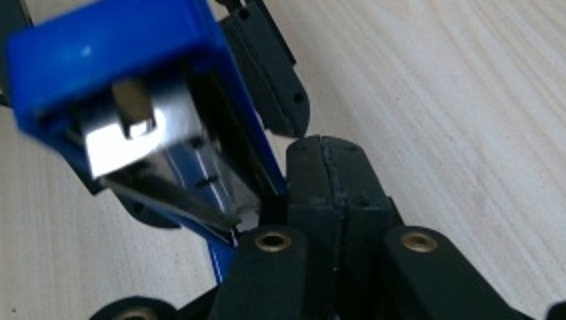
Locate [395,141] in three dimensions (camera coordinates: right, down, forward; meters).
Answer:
(0.048, -0.008, 0.185)

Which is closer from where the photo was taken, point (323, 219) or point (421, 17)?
point (323, 219)

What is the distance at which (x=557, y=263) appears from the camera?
157 mm

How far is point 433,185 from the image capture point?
0.575 feet

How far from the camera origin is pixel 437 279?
0.063m

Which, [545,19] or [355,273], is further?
[545,19]

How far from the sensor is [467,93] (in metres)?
0.190

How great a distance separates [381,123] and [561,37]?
9.3 cm

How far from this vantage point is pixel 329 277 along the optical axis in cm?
8.2

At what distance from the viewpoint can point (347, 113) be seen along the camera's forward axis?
19.4cm

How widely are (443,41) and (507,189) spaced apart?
0.076 meters

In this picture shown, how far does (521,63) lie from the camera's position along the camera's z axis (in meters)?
0.192

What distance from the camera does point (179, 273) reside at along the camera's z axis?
175mm

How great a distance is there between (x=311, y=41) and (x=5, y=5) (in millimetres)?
141

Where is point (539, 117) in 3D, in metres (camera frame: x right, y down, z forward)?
(0.107, -0.018, 0.181)

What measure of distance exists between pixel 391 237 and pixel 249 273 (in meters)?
0.025

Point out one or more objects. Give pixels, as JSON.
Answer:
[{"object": "blue cap", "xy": [109, 57]}]

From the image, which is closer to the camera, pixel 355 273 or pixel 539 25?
pixel 355 273
